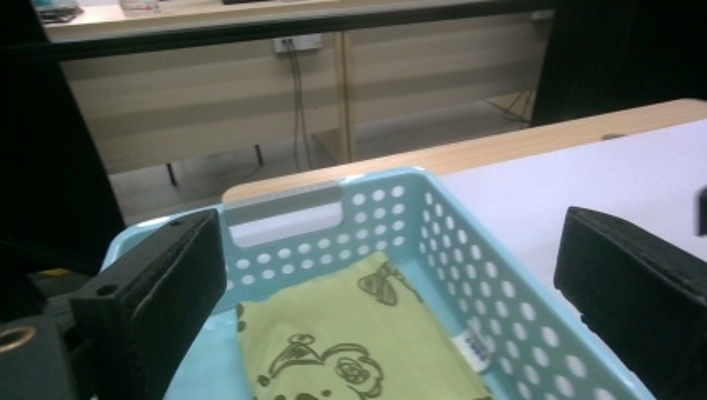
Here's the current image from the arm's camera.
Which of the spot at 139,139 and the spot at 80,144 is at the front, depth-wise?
the spot at 80,144

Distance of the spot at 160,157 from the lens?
4.3 feet

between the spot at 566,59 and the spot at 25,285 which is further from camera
the spot at 566,59

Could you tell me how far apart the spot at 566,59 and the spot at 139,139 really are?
5.0 feet

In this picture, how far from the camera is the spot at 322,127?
4.8 feet

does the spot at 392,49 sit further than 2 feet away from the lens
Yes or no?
yes

